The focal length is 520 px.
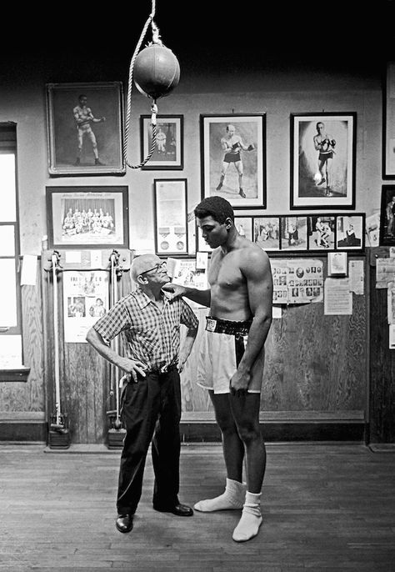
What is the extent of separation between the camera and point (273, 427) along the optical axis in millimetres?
3902

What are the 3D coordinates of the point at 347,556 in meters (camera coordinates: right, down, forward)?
(0.71, 1.27, 2.45)

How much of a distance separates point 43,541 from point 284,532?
1210mm

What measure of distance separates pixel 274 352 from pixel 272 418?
50cm

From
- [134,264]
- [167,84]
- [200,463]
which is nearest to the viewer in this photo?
[167,84]

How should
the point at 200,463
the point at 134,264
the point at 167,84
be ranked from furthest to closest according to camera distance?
1. the point at 200,463
2. the point at 134,264
3. the point at 167,84

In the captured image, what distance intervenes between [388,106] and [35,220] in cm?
270

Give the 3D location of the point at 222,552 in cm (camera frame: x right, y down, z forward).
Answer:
(12, 127, 249)

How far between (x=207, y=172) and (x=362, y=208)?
1.17 m

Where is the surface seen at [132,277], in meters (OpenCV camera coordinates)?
(-0.34, -0.05, 2.74)

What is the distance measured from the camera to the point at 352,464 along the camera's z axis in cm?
355

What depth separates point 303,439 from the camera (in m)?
3.90

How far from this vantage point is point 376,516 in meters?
2.82

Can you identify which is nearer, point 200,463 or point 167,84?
point 167,84

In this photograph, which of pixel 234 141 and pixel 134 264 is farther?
pixel 234 141

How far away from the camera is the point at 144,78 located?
2.24 meters

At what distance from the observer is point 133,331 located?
271 centimetres

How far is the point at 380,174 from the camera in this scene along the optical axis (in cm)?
382

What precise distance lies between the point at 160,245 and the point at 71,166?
2.85ft

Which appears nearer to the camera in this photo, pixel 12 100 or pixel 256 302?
pixel 256 302

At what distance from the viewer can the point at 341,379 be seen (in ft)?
12.8

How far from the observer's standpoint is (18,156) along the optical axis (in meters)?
3.86

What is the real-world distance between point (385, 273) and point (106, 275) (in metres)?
2.05
